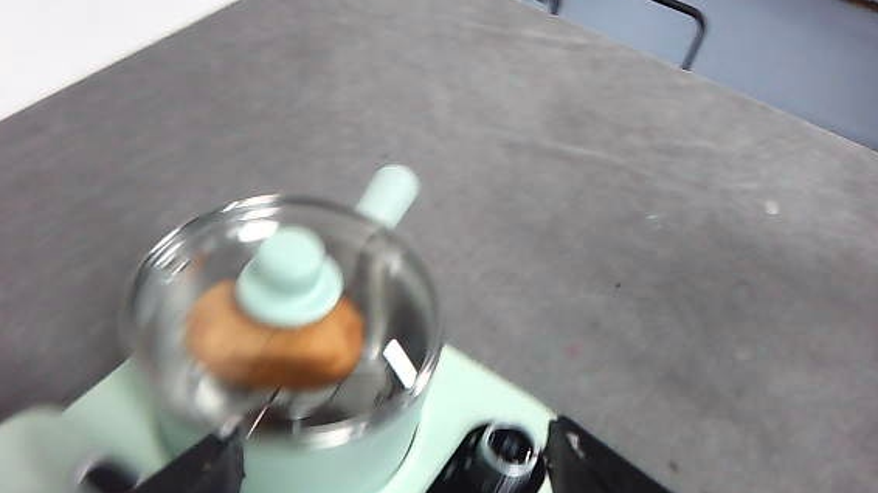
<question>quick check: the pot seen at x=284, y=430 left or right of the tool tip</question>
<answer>Left</answer>
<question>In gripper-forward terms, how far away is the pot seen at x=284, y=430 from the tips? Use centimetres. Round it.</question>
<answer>16 centimeters</answer>
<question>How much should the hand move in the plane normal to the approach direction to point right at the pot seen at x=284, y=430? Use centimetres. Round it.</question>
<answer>5 centimeters left / 10 centimeters down</answer>
